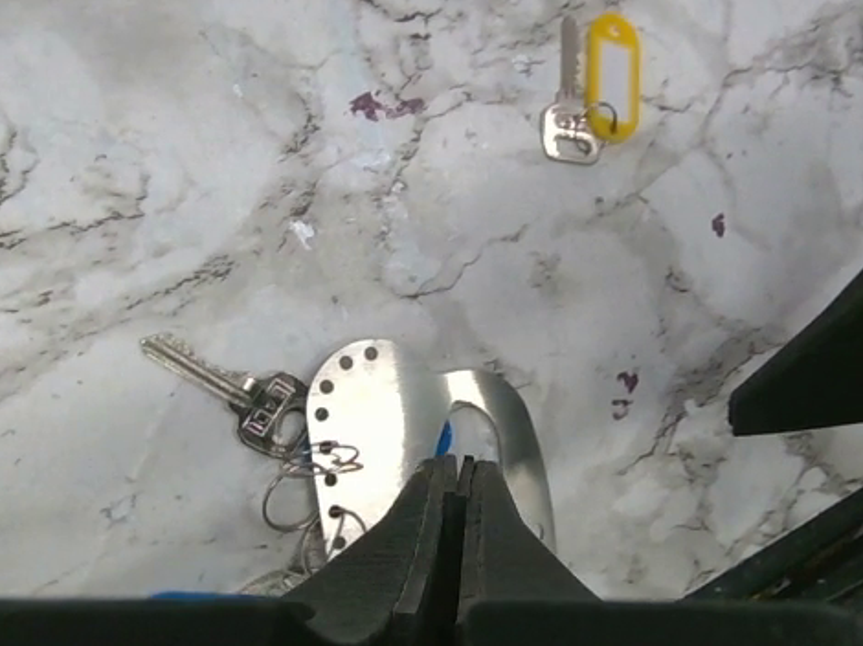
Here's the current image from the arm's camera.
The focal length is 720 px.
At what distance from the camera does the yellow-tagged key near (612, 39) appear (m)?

0.270

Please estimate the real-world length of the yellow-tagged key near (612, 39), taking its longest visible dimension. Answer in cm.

4.9

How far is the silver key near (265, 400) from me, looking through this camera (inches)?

8.5

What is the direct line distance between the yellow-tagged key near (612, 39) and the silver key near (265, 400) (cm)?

18.4

